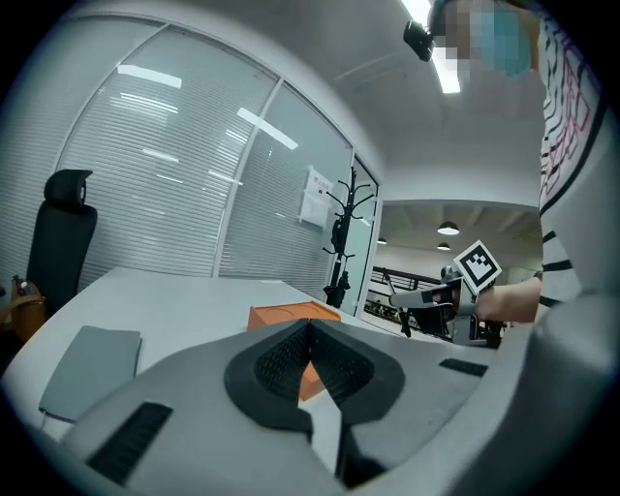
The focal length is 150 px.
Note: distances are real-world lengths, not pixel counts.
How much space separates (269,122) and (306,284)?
138.1 cm

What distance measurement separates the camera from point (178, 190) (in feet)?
1.932

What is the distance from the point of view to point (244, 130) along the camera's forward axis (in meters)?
0.764

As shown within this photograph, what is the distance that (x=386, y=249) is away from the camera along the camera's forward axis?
4439 millimetres

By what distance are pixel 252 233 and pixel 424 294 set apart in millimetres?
939

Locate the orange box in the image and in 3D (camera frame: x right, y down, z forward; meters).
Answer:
(290, 315), at (-0.054, 0.197, 0.403)

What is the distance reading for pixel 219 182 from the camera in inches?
28.88

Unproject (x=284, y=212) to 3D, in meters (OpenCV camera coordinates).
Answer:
(-0.184, -0.269, 1.081)

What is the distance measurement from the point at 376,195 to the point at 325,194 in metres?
1.514

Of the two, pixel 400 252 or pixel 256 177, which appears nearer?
pixel 256 177

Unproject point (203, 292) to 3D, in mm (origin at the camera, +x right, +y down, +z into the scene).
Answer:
(-458, 193, 547)

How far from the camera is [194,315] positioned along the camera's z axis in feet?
1.182

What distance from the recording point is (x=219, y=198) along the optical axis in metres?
0.750

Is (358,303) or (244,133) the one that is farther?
(358,303)

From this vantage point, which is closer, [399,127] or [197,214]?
[197,214]

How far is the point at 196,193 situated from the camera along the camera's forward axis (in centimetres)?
65.7

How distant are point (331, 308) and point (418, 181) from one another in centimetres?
258.9

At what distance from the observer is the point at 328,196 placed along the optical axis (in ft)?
4.548
